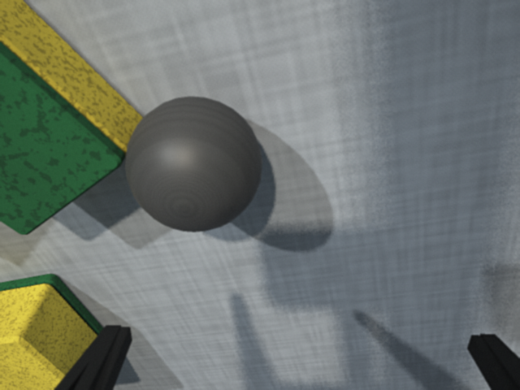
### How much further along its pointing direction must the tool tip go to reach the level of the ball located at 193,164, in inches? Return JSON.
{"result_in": 1.5}

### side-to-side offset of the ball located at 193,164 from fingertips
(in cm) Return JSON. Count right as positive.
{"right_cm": -2.9}

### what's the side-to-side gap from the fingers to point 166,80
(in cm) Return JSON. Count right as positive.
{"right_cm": -4.5}

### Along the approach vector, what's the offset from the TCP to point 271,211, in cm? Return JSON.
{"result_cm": 9.2}

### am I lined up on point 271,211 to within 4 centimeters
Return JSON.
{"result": true}

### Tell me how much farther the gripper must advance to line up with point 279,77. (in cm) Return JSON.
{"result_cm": 7.7}

